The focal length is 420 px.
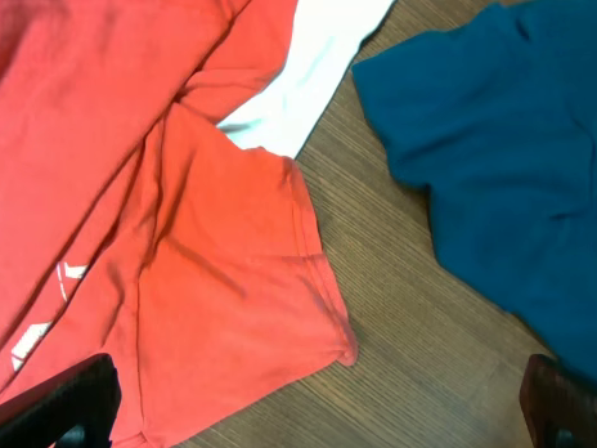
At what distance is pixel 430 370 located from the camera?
11.36 inches

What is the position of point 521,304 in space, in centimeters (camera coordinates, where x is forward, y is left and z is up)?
(29.2, -16.2, -5.8)

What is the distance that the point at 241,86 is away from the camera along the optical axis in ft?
0.875

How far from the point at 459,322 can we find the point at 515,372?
58mm

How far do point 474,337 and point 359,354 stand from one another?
86mm

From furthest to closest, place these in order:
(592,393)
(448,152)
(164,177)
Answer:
(448,152), (164,177), (592,393)

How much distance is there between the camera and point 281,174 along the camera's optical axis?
0.254m

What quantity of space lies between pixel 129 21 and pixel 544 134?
0.926 ft

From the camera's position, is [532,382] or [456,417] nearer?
[532,382]

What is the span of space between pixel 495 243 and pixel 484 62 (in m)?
0.125

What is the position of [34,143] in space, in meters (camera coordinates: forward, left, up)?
(0.245, 0.150, 0.046)

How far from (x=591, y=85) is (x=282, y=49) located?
0.707ft

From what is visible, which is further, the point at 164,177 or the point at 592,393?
the point at 164,177

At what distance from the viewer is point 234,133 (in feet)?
0.899

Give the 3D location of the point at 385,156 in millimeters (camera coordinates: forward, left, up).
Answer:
(292, -61, 47)

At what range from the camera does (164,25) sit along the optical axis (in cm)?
25.8

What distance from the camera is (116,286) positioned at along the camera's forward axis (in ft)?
0.814

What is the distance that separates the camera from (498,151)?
10.97 inches

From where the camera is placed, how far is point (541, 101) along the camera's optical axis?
0.908ft

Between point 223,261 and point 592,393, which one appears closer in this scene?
point 592,393

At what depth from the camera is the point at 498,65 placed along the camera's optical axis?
27.3 centimetres

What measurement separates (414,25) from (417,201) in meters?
0.129

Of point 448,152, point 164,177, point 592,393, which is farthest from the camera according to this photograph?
point 448,152
